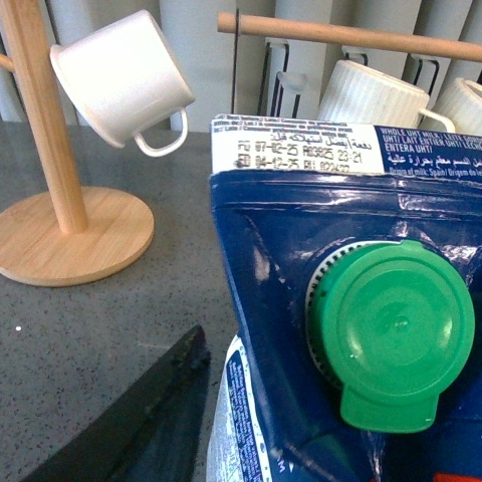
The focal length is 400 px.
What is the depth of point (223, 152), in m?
0.082
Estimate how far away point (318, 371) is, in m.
0.069
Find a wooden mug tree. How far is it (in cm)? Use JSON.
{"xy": [55, 192], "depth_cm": 30.3}
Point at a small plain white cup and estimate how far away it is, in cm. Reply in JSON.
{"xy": [123, 78], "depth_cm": 24.7}
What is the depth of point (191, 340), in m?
0.088
